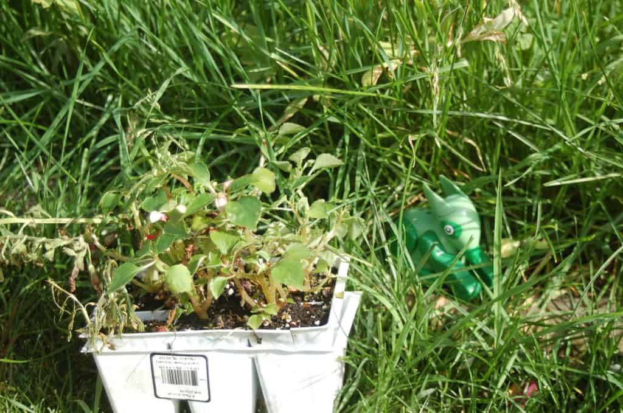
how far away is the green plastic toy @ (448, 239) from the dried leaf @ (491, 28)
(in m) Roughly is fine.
around 0.12m
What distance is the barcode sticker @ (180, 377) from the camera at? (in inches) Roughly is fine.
around 23in
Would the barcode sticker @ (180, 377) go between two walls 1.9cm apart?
no
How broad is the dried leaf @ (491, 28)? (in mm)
around 17mm
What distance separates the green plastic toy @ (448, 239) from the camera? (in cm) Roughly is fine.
around 66cm
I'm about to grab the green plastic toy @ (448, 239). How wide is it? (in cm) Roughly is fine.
around 4cm
